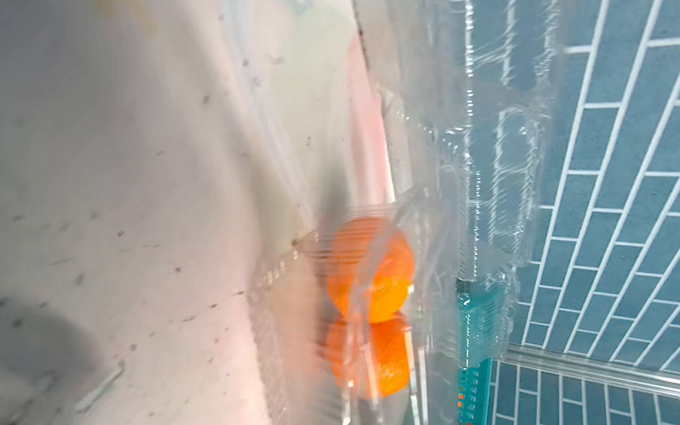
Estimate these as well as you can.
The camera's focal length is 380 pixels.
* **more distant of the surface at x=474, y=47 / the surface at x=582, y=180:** surface at x=582, y=180
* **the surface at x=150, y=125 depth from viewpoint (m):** 0.118
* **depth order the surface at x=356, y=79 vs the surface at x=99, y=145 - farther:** surface at x=356, y=79
